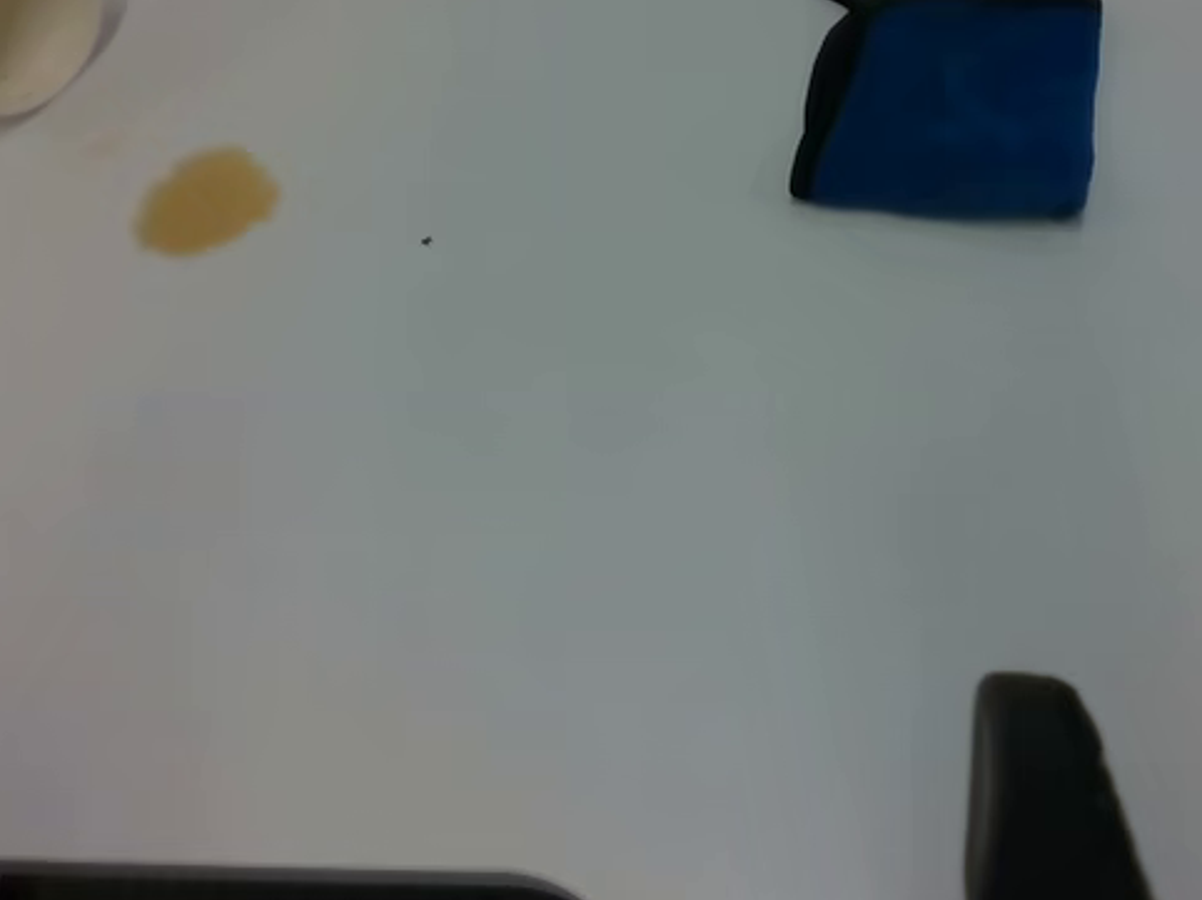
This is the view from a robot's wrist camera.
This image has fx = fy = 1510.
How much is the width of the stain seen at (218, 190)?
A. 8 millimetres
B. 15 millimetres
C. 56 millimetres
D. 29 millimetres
C
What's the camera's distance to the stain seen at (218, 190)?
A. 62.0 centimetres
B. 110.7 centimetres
A
